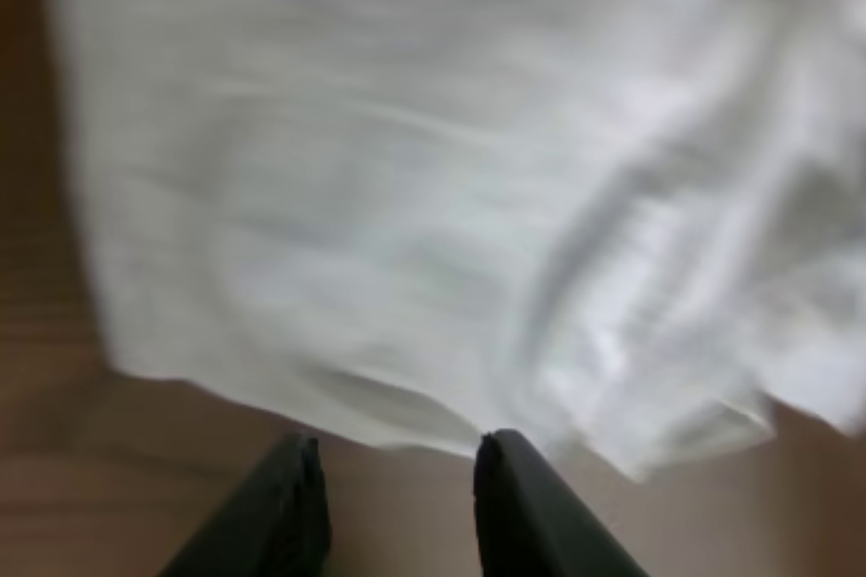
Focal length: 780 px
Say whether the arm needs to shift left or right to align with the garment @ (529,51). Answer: Right.
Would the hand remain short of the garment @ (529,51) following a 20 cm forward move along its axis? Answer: No.
